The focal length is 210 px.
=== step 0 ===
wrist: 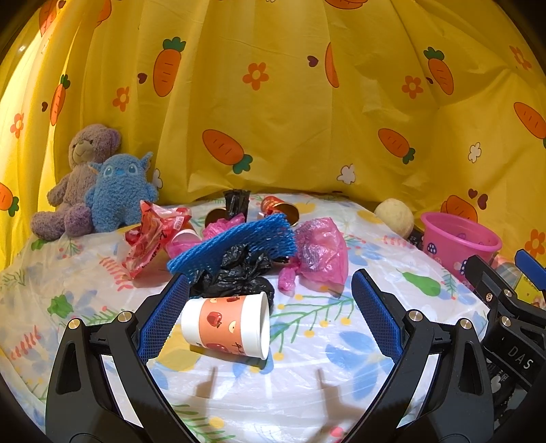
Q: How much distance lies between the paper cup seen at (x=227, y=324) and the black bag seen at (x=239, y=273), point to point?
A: 7.7 cm
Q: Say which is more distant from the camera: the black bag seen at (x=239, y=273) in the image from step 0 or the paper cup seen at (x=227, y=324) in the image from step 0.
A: the black bag
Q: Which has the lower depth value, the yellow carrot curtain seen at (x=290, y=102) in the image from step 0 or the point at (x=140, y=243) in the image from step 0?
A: the point at (x=140, y=243) in the image from step 0
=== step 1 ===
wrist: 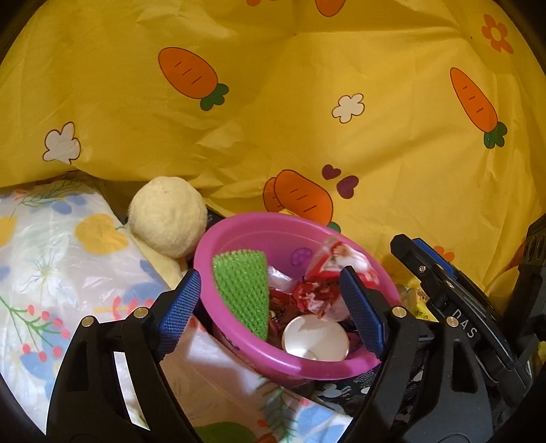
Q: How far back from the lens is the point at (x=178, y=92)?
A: 30.7 cm
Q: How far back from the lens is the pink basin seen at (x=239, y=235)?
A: 26.5 cm
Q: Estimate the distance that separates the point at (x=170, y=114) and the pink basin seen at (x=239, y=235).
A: 27.3 cm
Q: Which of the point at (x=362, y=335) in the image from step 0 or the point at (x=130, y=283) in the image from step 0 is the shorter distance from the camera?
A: the point at (x=362, y=335) in the image from step 0
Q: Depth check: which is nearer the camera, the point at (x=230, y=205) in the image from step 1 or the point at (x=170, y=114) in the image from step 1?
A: the point at (x=170, y=114) in the image from step 1
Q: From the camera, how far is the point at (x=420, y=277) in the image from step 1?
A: 11.4 cm
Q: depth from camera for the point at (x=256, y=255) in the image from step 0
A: 26.4 cm
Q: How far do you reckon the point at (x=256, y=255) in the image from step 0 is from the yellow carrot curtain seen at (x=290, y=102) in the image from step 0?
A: 39.6 cm
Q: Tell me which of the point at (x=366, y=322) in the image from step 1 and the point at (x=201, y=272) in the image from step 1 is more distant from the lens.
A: the point at (x=201, y=272) in the image from step 1
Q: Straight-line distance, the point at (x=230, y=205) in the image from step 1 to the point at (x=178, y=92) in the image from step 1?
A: 28.8 cm
